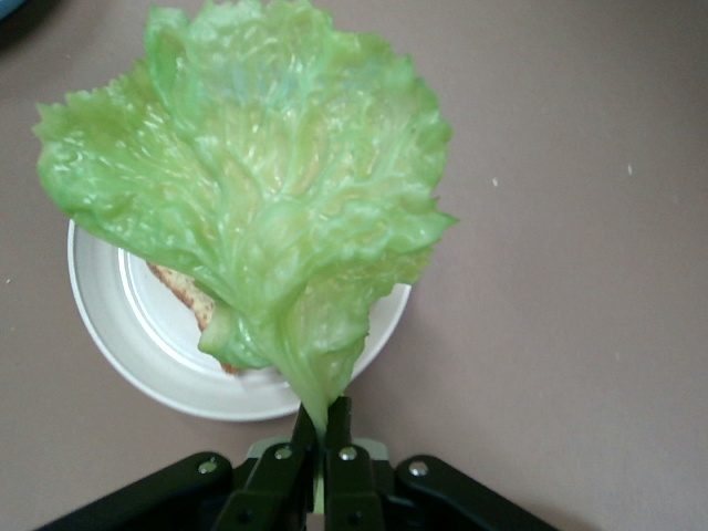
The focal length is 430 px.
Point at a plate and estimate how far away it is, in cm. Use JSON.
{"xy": [144, 331], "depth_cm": 25.3}
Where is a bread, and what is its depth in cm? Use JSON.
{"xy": [180, 284], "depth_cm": 24.3}
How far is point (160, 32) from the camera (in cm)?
10.2
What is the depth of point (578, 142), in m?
0.267
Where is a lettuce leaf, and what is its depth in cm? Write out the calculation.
Position in the image: (261, 159)
Endpoints: (118, 77), (417, 278)
Apparent size = √((417 − 118)² + (278 − 77)²) = 360 px
Physical size ≈ 9.4 cm
Distance from the camera = focal length × physical size ÷ apparent size = 430 × 9.4 ÷ 360 = 11.2 cm
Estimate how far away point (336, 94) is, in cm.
10.9
